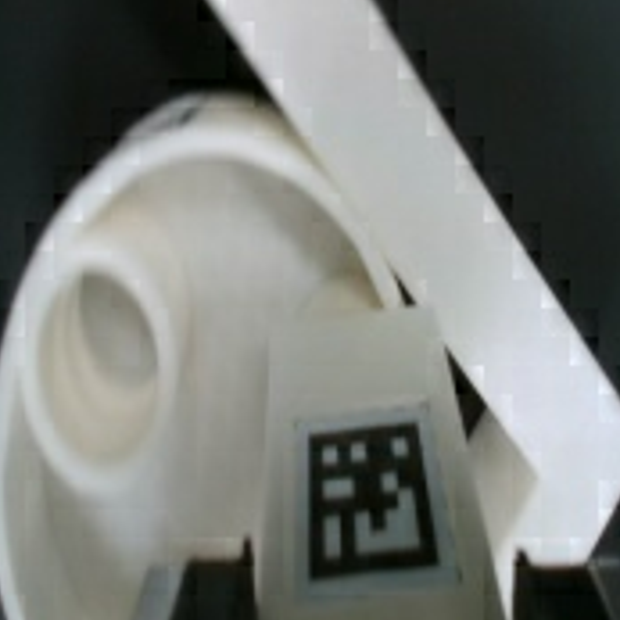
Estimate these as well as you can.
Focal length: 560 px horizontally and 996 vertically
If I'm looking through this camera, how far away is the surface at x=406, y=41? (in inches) 5.6 inches
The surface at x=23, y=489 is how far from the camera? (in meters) 0.143 meters
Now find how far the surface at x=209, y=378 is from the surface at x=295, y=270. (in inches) 1.1 inches
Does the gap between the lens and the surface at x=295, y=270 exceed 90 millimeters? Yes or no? Yes
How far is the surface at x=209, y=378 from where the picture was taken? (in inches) 5.8 inches
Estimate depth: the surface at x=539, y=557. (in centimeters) 13.9 centimeters
